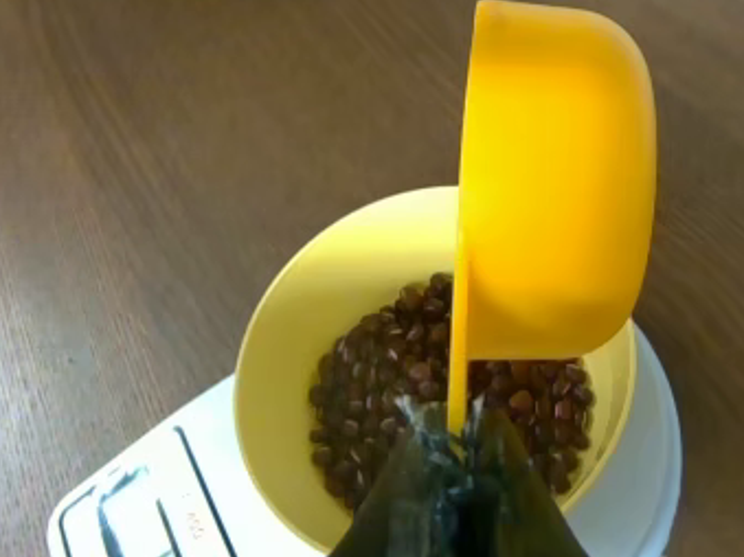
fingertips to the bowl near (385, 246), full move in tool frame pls left 0.031 m, down 0.055 m and forward 0.148 m
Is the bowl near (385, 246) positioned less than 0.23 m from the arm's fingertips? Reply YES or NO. YES
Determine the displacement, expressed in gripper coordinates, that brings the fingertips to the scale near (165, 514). left 0.111 m, down 0.146 m and forward 0.111 m
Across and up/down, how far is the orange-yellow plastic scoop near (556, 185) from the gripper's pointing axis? right 0.012 m and up 0.028 m
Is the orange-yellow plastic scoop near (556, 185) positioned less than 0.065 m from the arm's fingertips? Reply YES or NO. YES
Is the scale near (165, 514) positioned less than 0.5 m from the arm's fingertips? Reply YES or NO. YES
